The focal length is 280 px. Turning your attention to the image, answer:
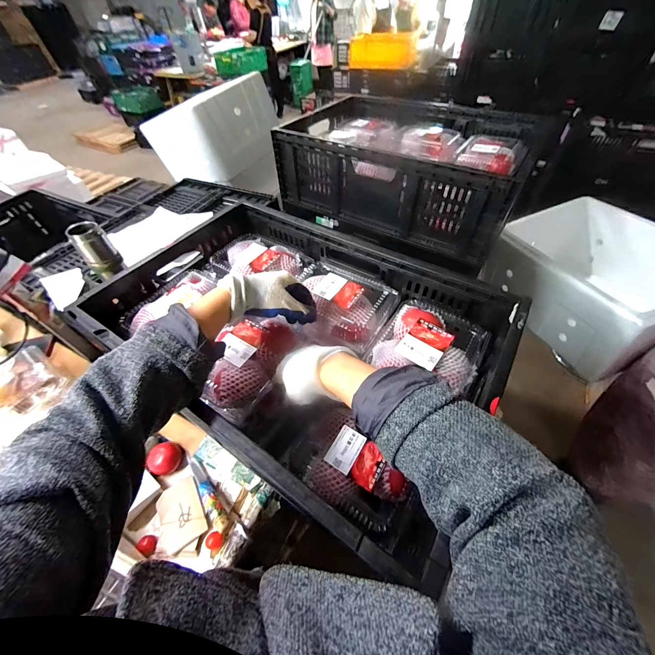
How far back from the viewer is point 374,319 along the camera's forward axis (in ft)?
1.69

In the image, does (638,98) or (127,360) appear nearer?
(127,360)

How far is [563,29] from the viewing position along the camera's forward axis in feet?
4.29

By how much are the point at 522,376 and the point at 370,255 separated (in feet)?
5.28

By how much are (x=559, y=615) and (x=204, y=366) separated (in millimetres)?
328

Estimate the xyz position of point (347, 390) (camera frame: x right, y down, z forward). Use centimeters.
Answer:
(2.3, 7.4, 33.4)

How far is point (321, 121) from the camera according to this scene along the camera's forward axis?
821mm

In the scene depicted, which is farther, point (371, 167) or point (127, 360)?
point (371, 167)

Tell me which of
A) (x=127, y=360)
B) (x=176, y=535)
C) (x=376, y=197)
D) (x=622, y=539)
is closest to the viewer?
(x=127, y=360)

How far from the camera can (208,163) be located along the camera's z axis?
45.59 inches

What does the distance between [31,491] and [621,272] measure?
4.626ft

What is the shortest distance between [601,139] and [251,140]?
1.48m

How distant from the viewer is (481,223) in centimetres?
57.4

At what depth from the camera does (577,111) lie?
1.32m

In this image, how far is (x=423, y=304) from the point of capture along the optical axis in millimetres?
498

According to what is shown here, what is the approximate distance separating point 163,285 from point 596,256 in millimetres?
1322

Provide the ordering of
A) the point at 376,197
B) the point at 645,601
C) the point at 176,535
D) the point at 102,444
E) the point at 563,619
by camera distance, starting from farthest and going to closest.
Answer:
the point at 645,601 → the point at 376,197 → the point at 176,535 → the point at 102,444 → the point at 563,619

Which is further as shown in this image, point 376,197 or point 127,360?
point 376,197

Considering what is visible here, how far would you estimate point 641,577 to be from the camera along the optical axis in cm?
113.0

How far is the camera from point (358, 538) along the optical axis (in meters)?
0.24

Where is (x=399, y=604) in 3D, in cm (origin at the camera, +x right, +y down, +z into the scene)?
(4.8, 18.4, 18.7)

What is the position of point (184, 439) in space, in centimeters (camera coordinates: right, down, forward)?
(-30.1, 23.4, 59.3)

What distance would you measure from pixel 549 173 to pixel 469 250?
1.23 metres
